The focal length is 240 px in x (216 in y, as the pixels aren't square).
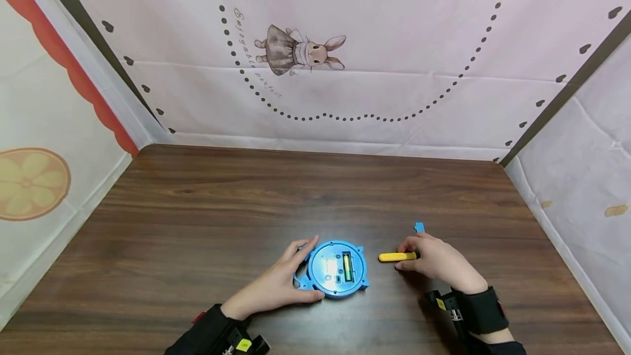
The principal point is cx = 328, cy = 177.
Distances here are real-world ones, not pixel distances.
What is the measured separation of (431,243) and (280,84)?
45.9 centimetres

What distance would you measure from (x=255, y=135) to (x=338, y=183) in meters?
0.259

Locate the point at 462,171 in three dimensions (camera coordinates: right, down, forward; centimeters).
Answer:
(36.9, -1.9, 66.0)

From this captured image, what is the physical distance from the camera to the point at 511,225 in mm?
542

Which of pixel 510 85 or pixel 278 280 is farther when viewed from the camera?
pixel 510 85

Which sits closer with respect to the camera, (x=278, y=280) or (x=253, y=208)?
(x=278, y=280)

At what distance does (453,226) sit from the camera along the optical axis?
53.1cm

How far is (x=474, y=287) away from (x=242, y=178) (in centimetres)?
51.8

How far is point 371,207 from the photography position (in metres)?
0.557

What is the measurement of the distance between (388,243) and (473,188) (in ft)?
0.985

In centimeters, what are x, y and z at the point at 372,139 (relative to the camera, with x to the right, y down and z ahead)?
(11.9, -11.4, 64.3)

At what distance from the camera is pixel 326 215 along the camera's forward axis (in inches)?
21.18

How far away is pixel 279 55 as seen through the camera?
47.0cm

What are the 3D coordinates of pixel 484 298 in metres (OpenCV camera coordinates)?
(0.209, 0.178, 0.320)

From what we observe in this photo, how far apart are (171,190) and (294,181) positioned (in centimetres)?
28.4

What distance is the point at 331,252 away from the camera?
44.5 centimetres

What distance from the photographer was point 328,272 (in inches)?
16.72

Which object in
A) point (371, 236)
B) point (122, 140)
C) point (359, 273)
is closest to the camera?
point (359, 273)

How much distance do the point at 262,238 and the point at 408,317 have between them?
310 millimetres

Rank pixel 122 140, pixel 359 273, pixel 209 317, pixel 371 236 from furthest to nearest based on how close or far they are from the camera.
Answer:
pixel 122 140 → pixel 371 236 → pixel 359 273 → pixel 209 317

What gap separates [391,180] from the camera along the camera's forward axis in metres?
0.619

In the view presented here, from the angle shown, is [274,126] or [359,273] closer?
[359,273]

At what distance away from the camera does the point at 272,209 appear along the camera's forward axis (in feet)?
1.758
